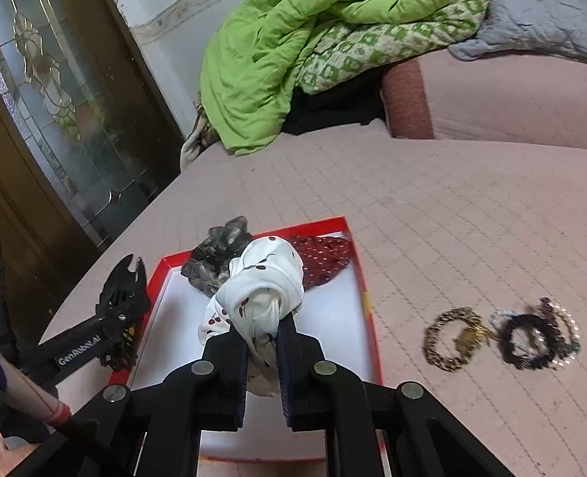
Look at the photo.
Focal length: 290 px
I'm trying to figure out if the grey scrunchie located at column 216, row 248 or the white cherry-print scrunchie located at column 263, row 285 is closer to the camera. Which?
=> The white cherry-print scrunchie is the nearer one.
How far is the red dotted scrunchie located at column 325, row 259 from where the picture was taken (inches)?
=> 11 in.
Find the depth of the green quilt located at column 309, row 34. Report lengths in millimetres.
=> 572 mm from the camera.
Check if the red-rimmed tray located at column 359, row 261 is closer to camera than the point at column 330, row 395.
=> No.
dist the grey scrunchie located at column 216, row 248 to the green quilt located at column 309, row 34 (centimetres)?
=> Estimated: 59 cm.
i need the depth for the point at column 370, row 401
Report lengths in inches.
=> About 3 in from the camera.
